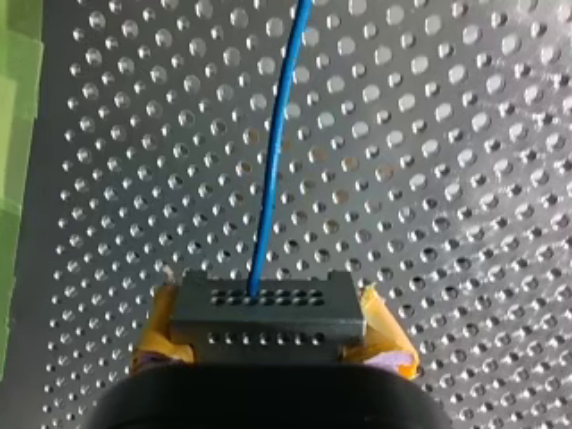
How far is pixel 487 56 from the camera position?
288 millimetres

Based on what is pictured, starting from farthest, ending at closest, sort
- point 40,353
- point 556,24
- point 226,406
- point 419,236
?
point 40,353
point 419,236
point 556,24
point 226,406

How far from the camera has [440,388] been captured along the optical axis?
0.357 meters

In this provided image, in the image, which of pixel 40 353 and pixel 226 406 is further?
pixel 40 353

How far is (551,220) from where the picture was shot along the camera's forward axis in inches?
12.29

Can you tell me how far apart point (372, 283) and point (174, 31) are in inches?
7.47

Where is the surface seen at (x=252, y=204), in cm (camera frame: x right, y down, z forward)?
(-2.0, -0.6, 33.1)

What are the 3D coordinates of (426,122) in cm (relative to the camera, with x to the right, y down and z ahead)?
(7.7, -5.0, 30.1)

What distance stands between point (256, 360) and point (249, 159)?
214 millimetres

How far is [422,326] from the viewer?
1.127 ft

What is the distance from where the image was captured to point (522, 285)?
32.8cm

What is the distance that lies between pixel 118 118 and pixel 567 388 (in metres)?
0.325

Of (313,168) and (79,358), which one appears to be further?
(79,358)

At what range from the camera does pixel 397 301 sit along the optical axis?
1.115ft

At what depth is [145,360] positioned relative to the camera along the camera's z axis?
11.5 cm

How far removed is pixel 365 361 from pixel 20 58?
0.296 m

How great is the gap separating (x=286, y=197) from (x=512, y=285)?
0.143 m

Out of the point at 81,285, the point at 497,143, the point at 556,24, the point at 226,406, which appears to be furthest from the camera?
the point at 81,285

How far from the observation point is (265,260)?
1.123 ft

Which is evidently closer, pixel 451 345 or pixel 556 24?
pixel 556 24

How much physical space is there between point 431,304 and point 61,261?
9.73 inches

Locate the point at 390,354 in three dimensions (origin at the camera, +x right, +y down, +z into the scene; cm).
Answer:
(2.2, 3.0, 11.5)

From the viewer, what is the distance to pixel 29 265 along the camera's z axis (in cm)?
36.8
